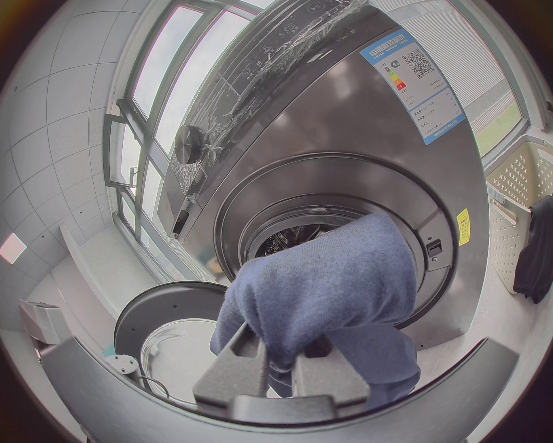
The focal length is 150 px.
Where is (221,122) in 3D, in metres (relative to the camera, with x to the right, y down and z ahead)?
(-0.068, -0.121, 0.157)

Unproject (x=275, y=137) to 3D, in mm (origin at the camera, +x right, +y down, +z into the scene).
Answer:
(-1, -93, 153)

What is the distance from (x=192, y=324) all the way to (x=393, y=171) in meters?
0.442

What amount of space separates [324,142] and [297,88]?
6.2cm

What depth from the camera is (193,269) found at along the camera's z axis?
7.215 feet

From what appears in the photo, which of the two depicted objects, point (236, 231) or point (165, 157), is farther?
point (165, 157)

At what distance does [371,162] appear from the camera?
0.436ft

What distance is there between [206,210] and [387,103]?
0.296 metres

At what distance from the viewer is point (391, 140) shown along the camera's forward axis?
113mm

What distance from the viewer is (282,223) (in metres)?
0.213

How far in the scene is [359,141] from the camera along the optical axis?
126 millimetres

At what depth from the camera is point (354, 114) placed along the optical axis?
0.114 m

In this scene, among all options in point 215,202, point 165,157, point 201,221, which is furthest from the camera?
point 165,157

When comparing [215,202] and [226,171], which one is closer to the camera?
[226,171]

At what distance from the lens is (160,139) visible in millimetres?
1210

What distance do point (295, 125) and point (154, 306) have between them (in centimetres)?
42.2

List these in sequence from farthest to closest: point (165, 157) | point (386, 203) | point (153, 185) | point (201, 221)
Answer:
point (153, 185), point (165, 157), point (201, 221), point (386, 203)

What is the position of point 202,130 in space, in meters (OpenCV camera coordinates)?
(-0.102, -0.125, 0.173)

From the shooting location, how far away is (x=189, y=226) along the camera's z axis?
12.06 inches

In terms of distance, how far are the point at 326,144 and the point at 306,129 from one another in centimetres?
2.6

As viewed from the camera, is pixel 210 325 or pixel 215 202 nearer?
pixel 215 202

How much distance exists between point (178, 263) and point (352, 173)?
9.383 ft

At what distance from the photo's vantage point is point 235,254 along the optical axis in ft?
1.007
